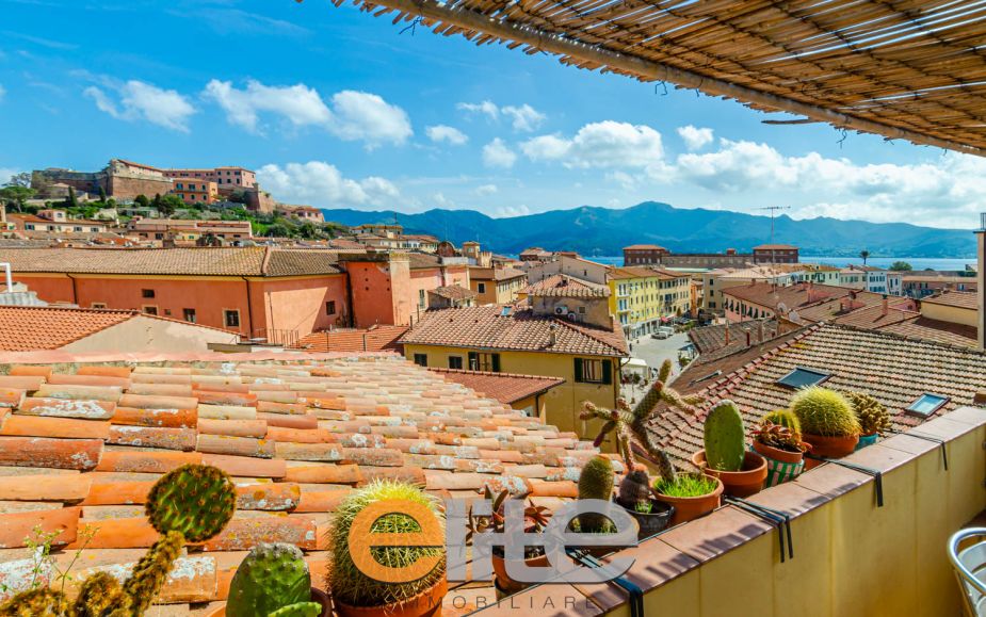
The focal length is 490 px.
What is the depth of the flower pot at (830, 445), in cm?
289.6
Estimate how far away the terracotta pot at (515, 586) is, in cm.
188.3
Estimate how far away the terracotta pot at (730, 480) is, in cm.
248.2
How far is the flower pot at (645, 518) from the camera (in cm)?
215.0
